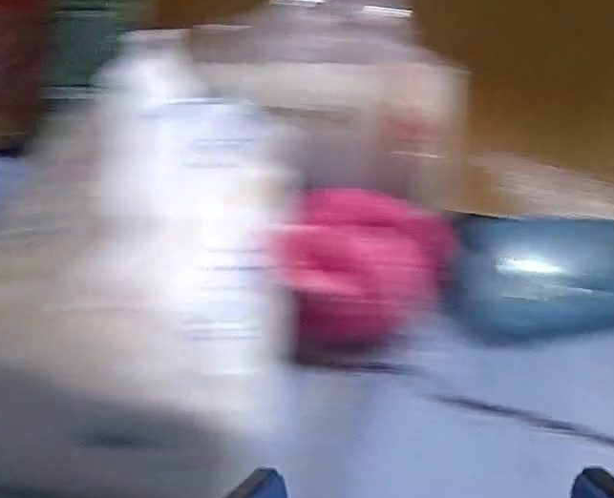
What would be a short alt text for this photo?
Blurry view of a cluttered tabletop
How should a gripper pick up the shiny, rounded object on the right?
Close the fingers gently around its sides and check the grip before lifting, since its smooth surface may slip.
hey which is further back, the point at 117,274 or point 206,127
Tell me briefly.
Looks like point 206,127.
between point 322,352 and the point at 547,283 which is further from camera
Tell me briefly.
The point at 547,283 lies farther out.
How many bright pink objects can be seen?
One
